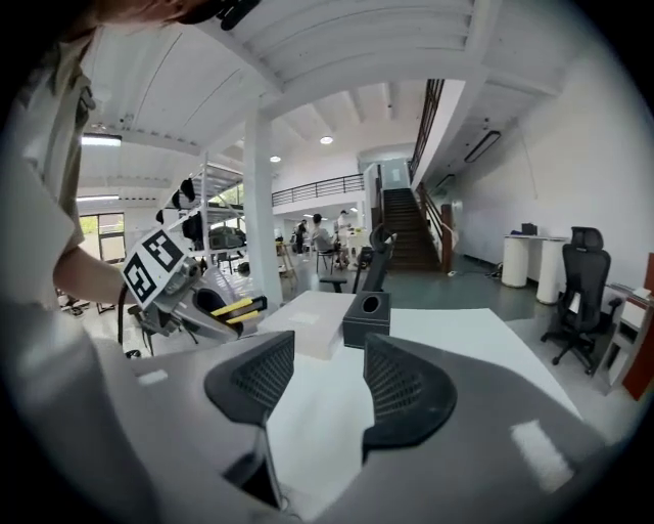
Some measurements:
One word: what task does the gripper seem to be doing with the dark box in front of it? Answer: Grasping
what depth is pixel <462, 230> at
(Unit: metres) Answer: 3.73
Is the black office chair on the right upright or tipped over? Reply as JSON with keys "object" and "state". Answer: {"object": "black office chair", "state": "upright"}
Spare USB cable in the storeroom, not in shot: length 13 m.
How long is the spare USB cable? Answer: 13 m long
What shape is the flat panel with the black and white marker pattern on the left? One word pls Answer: Square
